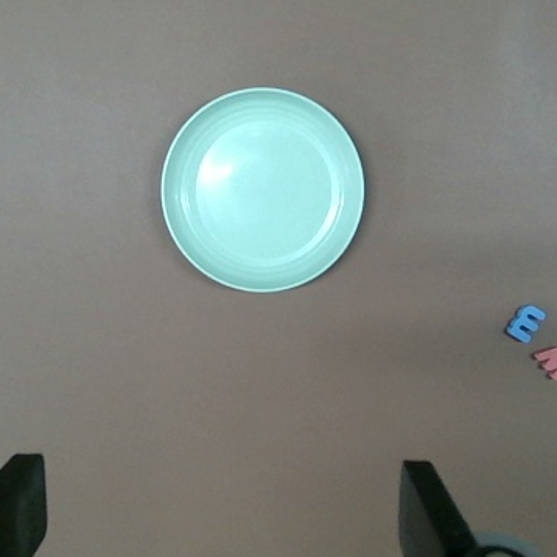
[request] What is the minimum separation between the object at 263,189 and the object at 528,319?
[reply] 191 mm
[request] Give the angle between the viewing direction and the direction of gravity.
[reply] 8°
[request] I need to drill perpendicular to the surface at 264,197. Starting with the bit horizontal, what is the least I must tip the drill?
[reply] 89°
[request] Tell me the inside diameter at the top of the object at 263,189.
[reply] 188 mm
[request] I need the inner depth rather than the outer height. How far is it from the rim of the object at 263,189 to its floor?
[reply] 18 mm
